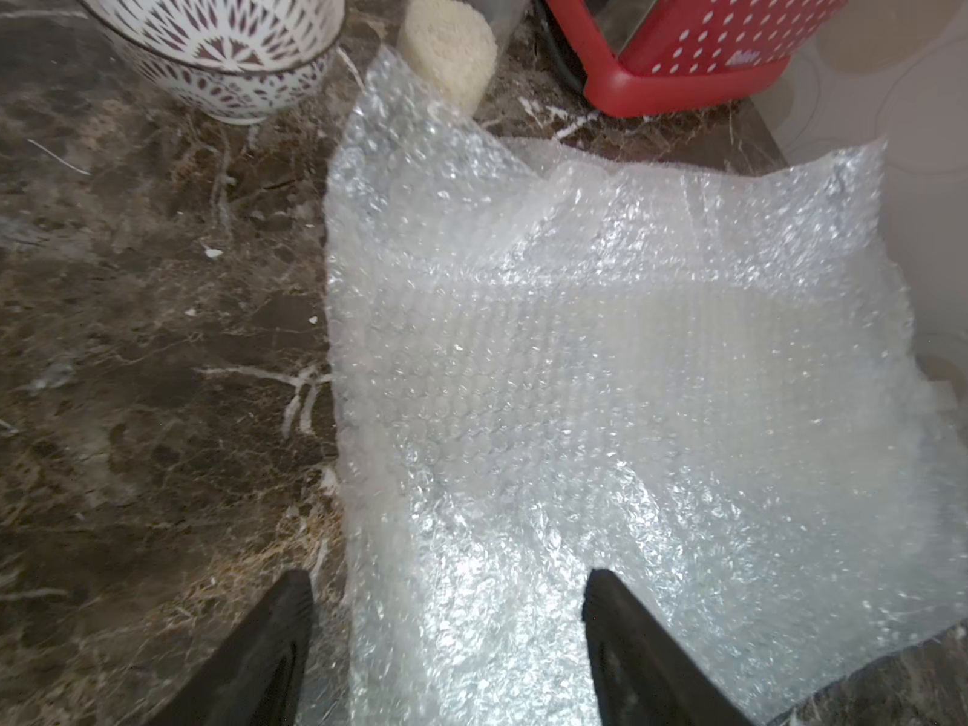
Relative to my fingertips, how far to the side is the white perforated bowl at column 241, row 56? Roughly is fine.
left by 11 centimetres
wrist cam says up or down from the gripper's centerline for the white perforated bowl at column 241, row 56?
up
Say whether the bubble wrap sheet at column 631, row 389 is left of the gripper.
nope
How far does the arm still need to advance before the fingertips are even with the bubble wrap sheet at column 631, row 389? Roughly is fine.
approximately 14 centimetres
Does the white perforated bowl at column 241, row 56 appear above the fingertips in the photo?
yep
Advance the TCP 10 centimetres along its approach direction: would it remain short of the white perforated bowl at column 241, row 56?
yep
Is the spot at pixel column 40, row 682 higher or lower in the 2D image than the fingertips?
lower
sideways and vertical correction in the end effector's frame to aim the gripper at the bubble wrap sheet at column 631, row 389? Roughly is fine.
right by 11 centimetres, down by 3 centimetres
